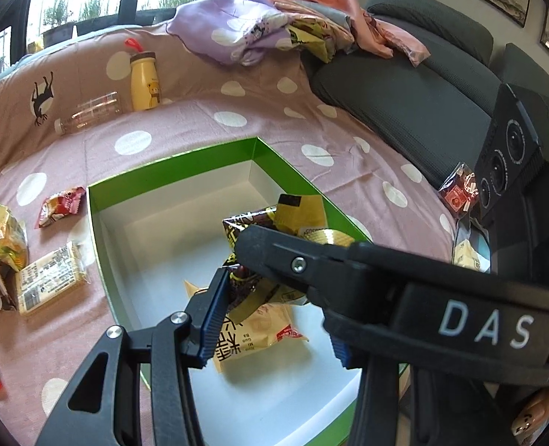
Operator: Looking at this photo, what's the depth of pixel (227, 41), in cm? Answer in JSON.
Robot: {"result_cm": 39}
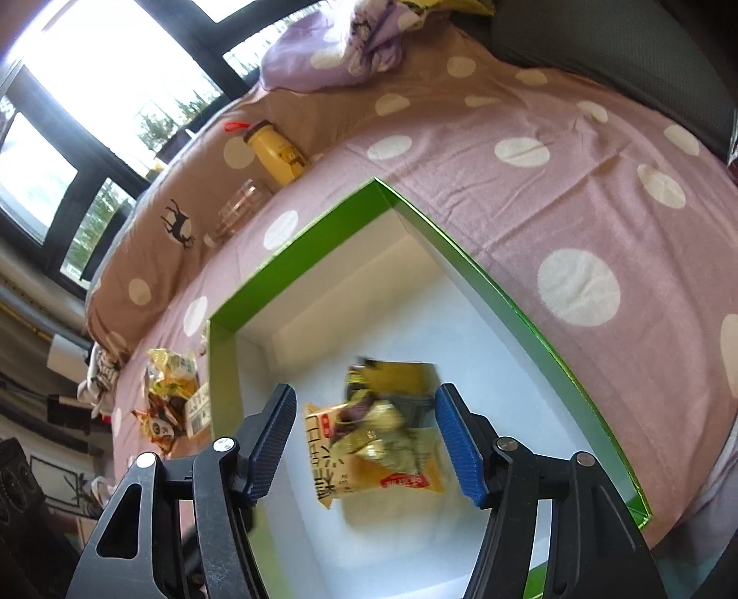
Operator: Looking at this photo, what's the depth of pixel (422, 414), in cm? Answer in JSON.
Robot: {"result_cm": 14}
